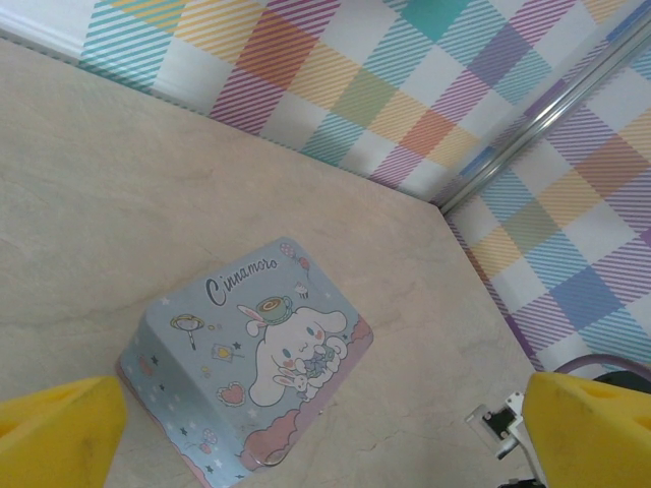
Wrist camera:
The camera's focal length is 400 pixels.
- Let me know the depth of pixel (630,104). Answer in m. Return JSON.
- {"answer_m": 0.718}
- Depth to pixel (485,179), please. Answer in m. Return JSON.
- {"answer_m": 0.891}
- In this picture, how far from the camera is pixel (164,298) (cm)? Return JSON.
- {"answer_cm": 26.3}
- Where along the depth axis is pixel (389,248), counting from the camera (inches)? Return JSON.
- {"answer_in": 25.7}
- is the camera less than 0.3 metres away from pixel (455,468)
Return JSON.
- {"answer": false}
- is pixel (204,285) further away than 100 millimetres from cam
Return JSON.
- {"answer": true}
